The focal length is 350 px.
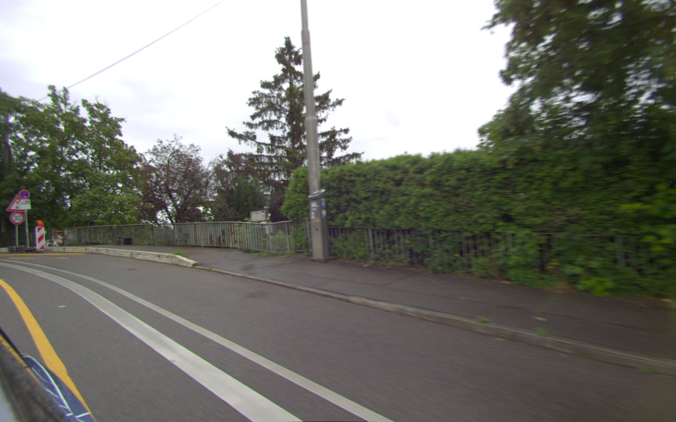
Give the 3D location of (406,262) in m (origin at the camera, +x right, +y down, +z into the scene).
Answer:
(1.59, 1.10, 7.64)

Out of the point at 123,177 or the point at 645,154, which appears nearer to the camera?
the point at 645,154

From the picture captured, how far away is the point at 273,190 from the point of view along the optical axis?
20906 millimetres

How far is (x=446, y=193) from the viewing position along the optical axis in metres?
7.17

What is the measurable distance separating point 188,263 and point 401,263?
19.2 ft

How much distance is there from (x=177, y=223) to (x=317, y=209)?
32.8 ft

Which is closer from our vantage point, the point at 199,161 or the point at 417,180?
the point at 417,180

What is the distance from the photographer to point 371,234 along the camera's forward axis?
8477 millimetres

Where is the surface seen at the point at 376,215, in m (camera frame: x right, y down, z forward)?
(1.02, 0.13, 8.27)

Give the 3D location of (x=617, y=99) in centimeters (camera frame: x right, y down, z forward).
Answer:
(408, -154, 504)

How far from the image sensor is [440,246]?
23.9 ft

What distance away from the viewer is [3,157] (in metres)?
24.8

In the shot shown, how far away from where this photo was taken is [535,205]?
6.01 m

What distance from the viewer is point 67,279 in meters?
8.42

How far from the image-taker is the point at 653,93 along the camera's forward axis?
474cm

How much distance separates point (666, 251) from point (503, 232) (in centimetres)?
222

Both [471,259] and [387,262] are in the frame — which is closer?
[471,259]

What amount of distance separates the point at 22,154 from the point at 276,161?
19340 mm

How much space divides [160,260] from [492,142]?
33.3ft

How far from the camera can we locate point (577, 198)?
5.64 m

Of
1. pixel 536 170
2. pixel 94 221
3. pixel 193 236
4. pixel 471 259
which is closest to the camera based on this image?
pixel 536 170

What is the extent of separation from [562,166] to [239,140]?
19634 millimetres

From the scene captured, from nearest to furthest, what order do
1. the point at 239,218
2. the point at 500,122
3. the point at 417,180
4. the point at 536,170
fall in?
the point at 536,170 → the point at 417,180 → the point at 500,122 → the point at 239,218
